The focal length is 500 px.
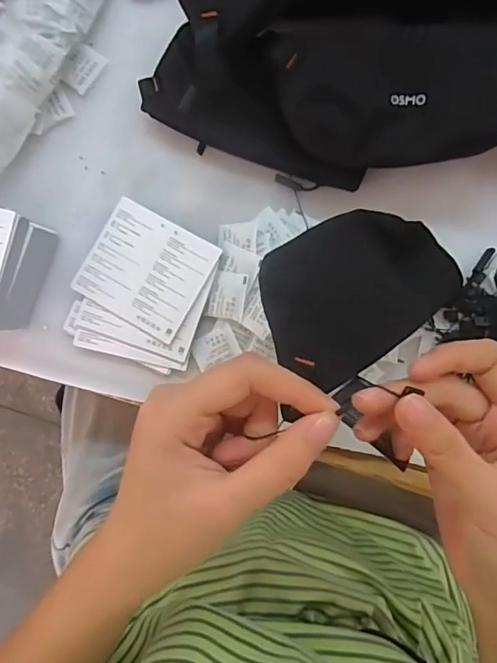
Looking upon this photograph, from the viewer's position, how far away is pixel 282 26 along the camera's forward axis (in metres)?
0.346

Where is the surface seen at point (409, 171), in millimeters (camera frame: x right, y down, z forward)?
(135, -134, 416)

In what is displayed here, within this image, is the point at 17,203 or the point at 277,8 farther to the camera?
the point at 17,203

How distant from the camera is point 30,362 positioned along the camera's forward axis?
0.440 m

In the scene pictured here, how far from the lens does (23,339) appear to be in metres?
0.438

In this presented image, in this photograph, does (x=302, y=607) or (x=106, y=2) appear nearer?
(x=302, y=607)

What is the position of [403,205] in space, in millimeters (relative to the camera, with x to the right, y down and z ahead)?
(129, -105, 415)

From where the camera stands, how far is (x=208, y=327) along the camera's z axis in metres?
0.419

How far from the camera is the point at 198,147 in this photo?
0.428 m

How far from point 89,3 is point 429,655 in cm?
59.3

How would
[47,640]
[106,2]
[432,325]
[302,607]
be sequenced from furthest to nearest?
[106,2], [432,325], [302,607], [47,640]

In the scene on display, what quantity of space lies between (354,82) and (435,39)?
6.5cm

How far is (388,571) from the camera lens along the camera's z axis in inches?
15.61

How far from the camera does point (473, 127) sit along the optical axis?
0.362 meters

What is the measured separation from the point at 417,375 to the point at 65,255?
33.3cm

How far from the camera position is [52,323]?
17.38 inches

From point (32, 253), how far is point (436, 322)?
335 millimetres

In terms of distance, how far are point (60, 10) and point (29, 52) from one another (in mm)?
49

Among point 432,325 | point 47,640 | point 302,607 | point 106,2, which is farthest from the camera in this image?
point 106,2

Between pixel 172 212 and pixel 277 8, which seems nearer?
pixel 277 8

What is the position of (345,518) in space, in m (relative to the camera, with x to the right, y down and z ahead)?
(0.086, 0.166, 0.459)

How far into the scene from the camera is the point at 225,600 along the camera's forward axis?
0.340 metres

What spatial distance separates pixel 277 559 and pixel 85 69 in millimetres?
438
